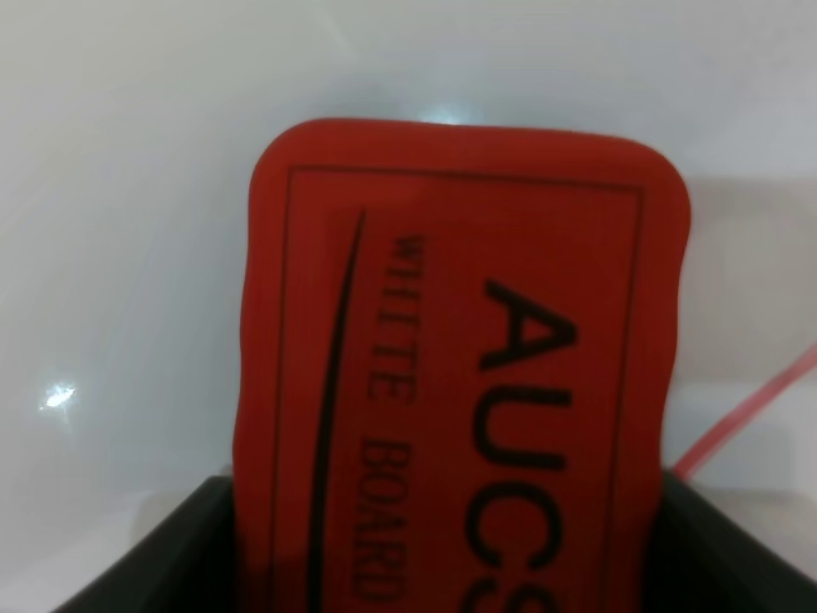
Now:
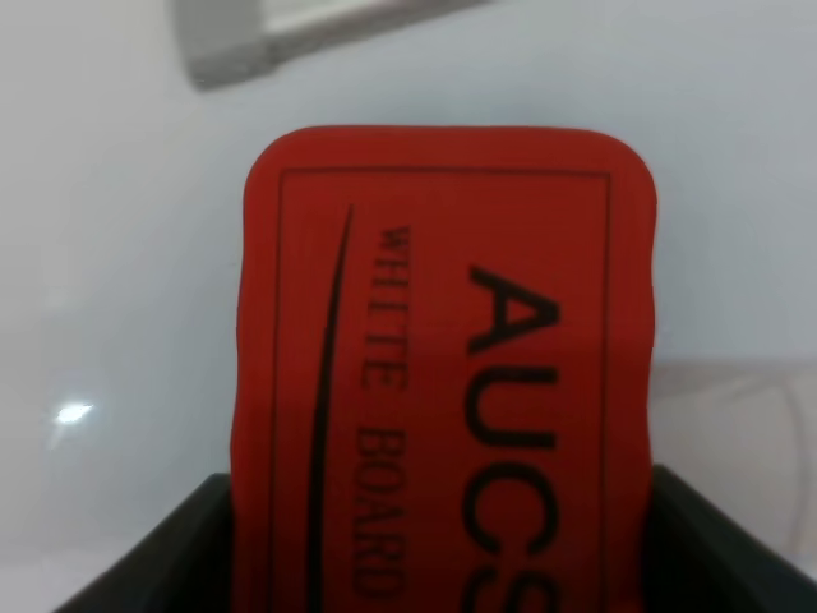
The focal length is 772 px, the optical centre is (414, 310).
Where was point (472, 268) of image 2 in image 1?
moved
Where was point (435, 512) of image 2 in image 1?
moved
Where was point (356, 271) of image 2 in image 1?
moved
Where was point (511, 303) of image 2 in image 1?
moved
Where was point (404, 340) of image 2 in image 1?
moved
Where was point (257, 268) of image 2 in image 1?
moved
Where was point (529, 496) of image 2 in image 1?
moved
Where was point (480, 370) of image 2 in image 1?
moved
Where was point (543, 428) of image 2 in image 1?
moved
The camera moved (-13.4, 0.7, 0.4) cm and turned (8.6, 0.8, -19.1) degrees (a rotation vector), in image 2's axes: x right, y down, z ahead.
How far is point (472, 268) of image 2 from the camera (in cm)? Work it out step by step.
Match in image 1: it moved, so can't triangulate
Depth by eye ≈ 9.2 cm
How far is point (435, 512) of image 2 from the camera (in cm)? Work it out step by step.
Match in image 1: it moved, so can't triangulate
Depth by eye ≈ 9.2 cm
